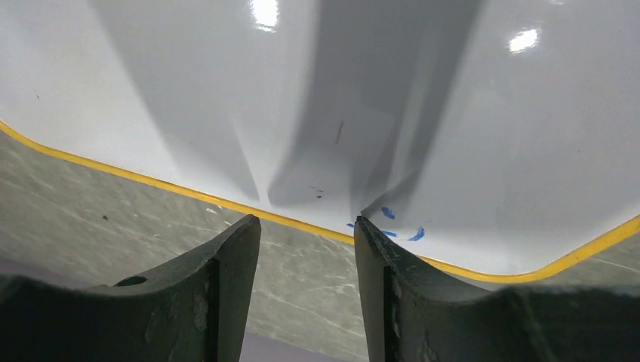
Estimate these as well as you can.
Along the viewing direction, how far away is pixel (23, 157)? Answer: about 19.7 centimetres
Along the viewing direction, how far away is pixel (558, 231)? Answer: about 12.5 centimetres
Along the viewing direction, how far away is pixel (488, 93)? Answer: about 8.8 centimetres
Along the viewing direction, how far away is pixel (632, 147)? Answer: about 9.0 centimetres
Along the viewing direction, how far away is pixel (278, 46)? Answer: about 9.4 centimetres
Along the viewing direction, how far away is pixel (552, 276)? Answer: about 15.4 centimetres
